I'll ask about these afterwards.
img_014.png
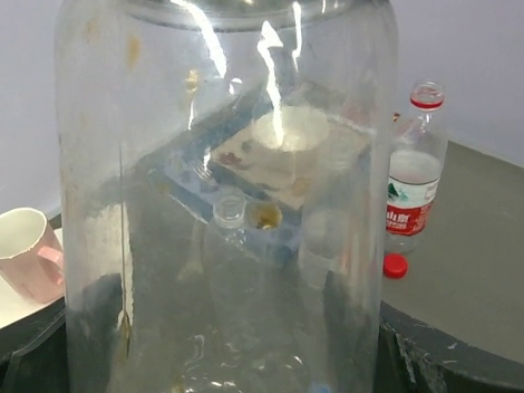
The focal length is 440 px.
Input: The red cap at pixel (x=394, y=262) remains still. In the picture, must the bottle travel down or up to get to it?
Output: down
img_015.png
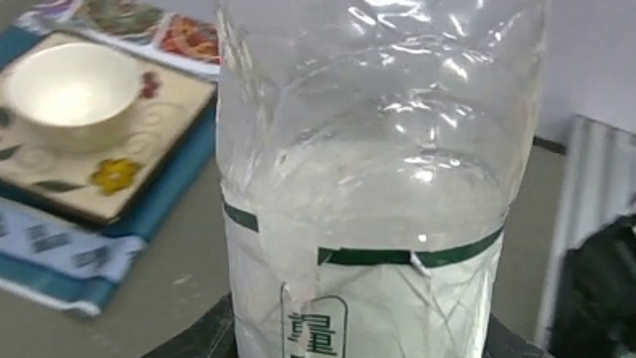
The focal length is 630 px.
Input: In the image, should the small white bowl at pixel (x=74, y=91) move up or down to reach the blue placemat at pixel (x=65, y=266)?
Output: down
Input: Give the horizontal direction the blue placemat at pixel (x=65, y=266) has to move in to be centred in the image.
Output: right
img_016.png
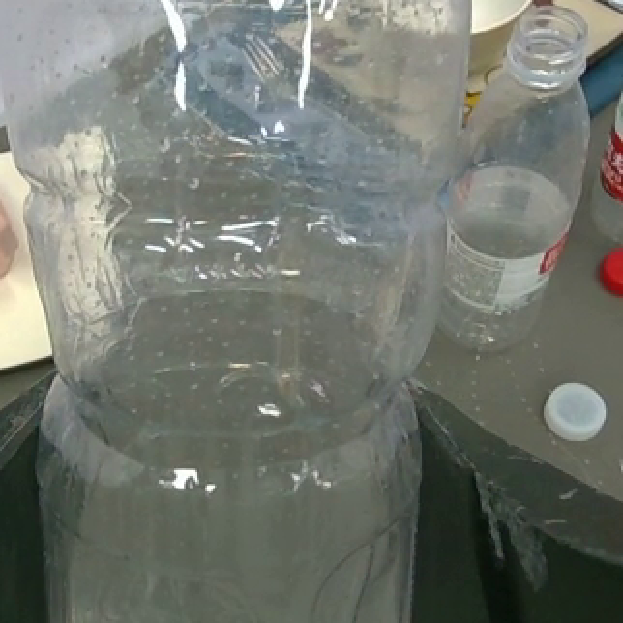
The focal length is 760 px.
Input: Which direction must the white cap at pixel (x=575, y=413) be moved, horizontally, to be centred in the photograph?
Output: left
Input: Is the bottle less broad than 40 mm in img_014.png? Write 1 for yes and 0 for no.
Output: 0
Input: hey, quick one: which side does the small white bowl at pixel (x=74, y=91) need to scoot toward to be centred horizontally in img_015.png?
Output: right
